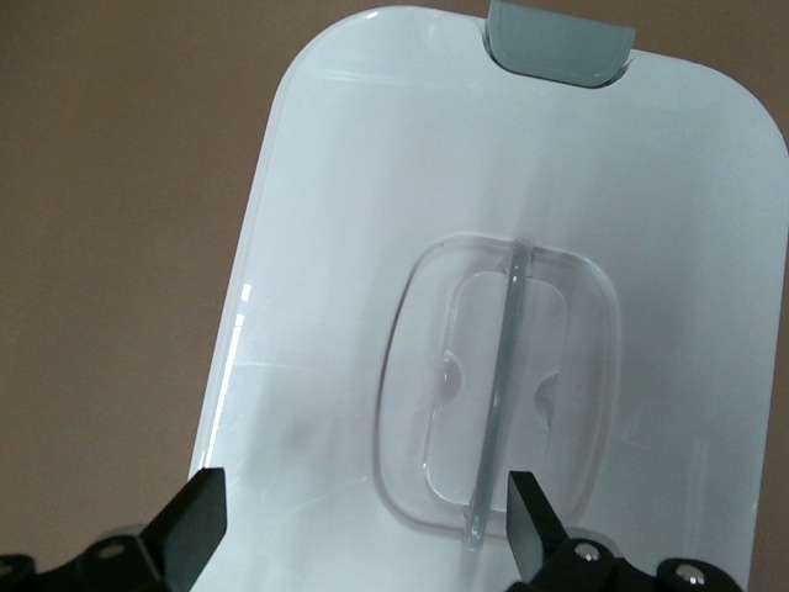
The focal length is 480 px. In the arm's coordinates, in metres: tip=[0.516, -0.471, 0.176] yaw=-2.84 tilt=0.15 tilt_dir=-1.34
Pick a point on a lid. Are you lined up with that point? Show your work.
Lid: at (499, 270)
Going straight down, the gripper lands at: (373, 456)
Error right in the picture: about 0.056 m
Error up in the picture: about 0.077 m
Picture right, in the arm's axes = (cos(yaw), sin(yaw)) = (cos(-2.84), sin(-2.84)) = (-0.955, -0.297)
Picture up, in the arm's axes = (-sin(yaw), cos(yaw)) = (0.297, -0.955)
Move = error right * picture right + error up * picture up = 0.056 * (-0.955, -0.297) + 0.077 * (0.297, -0.955) = (-0.031, -0.090) m
Target = tip + move = (0.516, -0.471) + (-0.031, -0.090) = (0.485, -0.561) m
Length of the move = sqrt((-0.031)^2 + (-0.090)^2) = 0.095 m
Lined up (within 0.02 m)? 0.095 >= 0.02, so no
